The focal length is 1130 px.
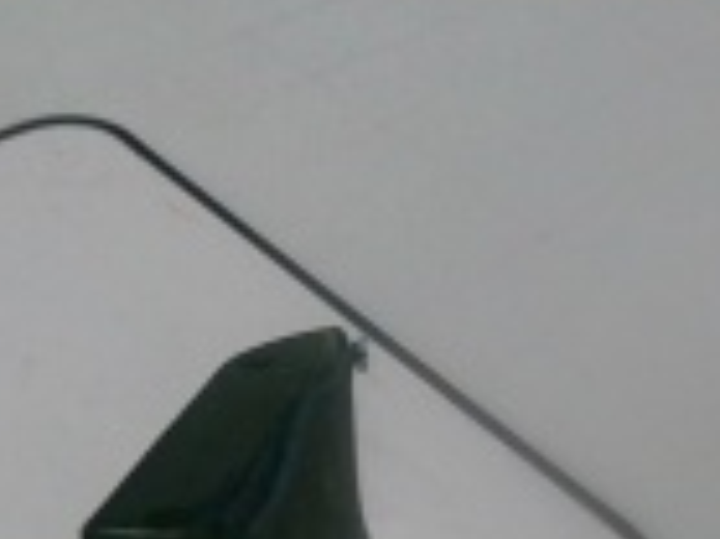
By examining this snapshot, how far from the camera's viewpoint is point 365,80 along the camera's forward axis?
13.19 inches

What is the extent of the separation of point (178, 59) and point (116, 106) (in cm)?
2.8

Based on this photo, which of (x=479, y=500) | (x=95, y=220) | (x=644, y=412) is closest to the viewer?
(x=479, y=500)

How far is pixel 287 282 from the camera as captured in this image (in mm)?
269

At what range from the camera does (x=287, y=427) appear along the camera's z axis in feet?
0.277

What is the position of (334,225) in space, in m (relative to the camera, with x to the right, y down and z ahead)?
(-0.005, -0.010, 0.287)

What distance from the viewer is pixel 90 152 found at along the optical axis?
301 mm

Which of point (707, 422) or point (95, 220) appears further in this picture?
point (95, 220)

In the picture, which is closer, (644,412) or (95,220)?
(644,412)

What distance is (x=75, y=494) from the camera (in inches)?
8.83

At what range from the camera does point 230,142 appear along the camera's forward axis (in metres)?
0.310

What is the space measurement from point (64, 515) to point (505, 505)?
0.083m

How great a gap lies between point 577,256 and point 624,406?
0.164 feet

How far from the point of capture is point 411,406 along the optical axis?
0.242 meters

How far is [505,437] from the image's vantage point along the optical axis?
9.27 inches

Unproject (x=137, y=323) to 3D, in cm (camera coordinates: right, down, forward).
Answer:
(-4.7, 1.2, 25.8)

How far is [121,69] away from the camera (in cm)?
33.3

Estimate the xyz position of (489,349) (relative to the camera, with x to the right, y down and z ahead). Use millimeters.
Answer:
(30, 18, 257)

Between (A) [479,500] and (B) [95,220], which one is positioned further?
(B) [95,220]

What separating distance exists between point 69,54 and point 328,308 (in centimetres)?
12.3

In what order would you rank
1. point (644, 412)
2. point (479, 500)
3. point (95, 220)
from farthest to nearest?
point (95, 220), point (644, 412), point (479, 500)

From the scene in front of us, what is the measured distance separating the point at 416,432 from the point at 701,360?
0.072 m

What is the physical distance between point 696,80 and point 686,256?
8.6cm
